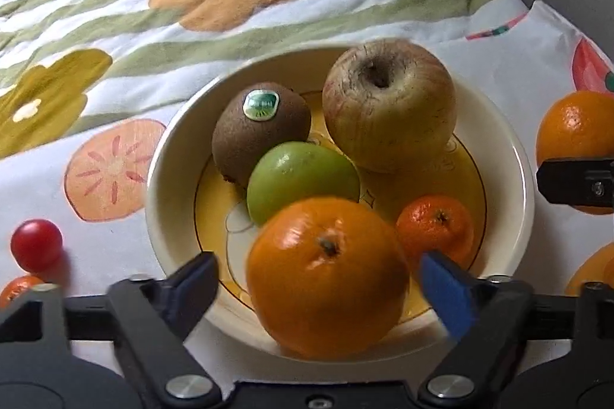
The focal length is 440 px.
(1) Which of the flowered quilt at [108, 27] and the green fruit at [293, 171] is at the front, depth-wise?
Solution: The green fruit, by the look of it.
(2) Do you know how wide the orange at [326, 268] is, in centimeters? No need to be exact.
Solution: About 5 cm, judging by the image.
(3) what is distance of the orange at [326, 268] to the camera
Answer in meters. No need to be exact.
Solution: 0.13 m.
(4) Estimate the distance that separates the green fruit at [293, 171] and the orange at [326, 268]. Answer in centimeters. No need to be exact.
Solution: About 7 cm.
